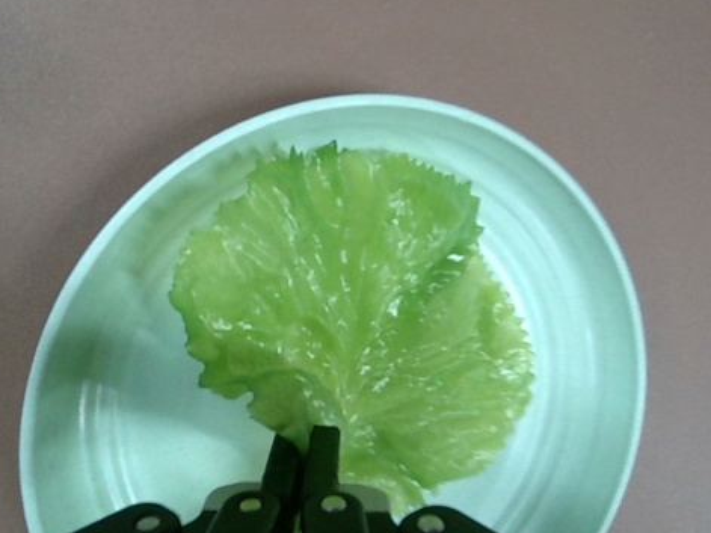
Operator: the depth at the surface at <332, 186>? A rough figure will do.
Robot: 17 centimetres
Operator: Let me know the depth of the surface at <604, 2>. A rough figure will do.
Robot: 22 centimetres
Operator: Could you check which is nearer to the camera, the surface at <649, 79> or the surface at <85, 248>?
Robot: the surface at <85, 248>
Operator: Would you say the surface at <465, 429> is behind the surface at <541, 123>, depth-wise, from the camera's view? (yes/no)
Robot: no
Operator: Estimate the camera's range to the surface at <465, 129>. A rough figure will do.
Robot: 17 centimetres
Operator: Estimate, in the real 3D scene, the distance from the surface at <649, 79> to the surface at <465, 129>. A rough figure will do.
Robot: 10 centimetres
